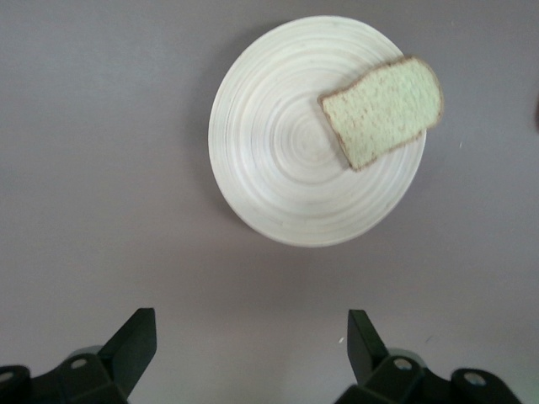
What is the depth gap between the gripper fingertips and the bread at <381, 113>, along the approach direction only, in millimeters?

The bread at <381, 113>: 291 millimeters.

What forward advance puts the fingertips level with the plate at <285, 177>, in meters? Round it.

0.32 meters in the pointing direction.

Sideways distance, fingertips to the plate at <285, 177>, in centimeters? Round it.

Should be 3 centimeters to the right.

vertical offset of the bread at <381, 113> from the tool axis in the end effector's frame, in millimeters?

Shift 162 millimeters up.

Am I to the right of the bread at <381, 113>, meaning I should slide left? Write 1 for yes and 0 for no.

0

